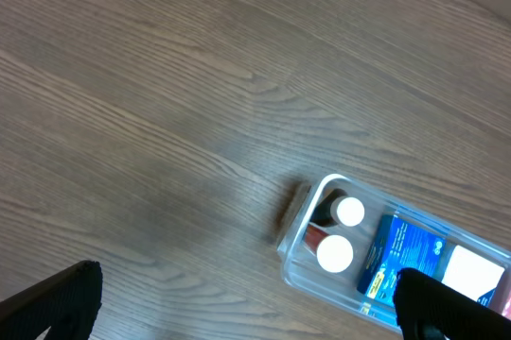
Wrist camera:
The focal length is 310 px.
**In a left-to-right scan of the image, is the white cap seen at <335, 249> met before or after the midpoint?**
after

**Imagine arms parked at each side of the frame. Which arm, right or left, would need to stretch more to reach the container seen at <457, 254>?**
left

